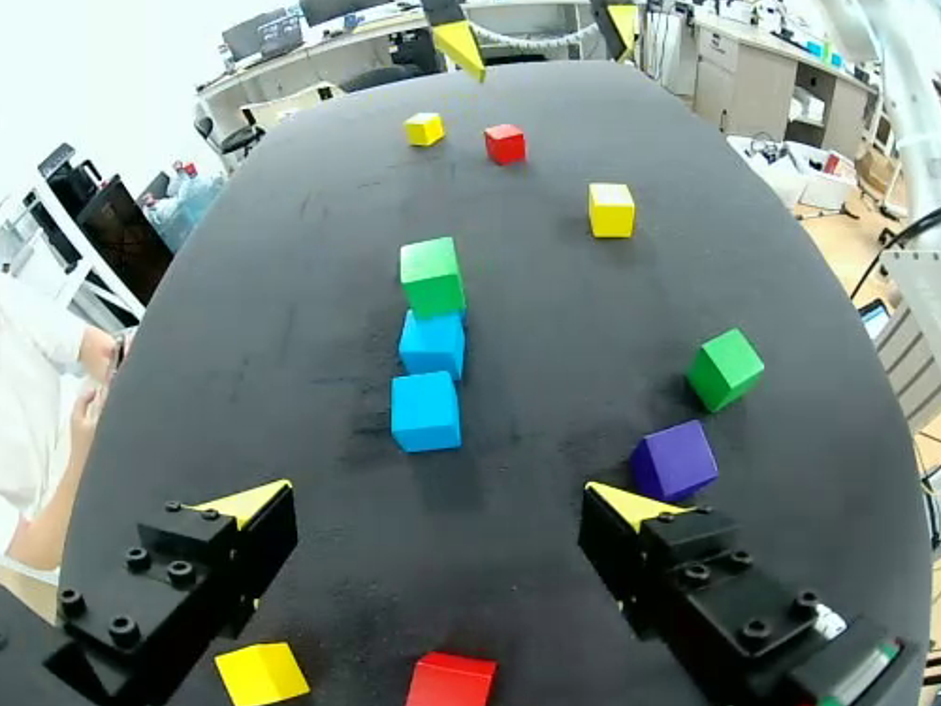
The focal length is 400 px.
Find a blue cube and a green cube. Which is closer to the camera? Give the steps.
Blue cube: at (424, 400), depth ≈ 19.1 cm
Green cube: at (725, 368), depth ≈ 16.3 cm
Comparison: 16.3 < 19.1
Answer: green cube
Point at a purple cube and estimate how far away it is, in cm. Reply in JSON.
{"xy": [670, 458], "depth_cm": 14.7}
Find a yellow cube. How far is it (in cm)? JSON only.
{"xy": [612, 208], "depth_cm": 25.3}
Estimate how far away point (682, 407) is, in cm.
18.8
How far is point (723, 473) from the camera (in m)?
0.16
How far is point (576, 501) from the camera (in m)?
0.17
